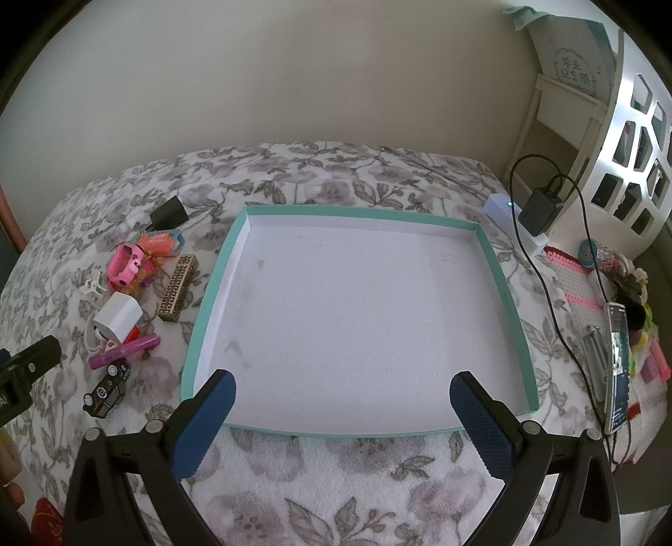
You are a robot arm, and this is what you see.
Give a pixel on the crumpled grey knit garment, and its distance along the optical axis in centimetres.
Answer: not in this picture
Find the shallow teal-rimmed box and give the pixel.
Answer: (x=489, y=256)
